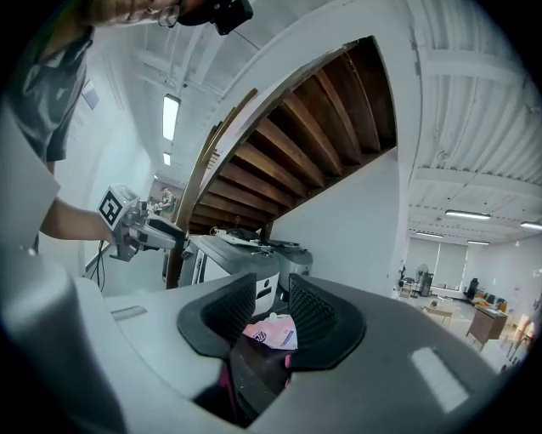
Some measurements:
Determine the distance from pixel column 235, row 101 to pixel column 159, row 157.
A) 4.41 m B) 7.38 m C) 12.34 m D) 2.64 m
A)

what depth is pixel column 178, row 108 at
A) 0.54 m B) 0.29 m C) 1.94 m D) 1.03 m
D)

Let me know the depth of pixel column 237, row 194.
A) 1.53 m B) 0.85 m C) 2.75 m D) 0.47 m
A)

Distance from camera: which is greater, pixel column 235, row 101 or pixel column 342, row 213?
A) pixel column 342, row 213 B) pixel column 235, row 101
A)

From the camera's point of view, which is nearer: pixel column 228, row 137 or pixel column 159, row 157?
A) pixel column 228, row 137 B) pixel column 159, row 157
A)

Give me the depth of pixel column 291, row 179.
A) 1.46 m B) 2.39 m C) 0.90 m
A)

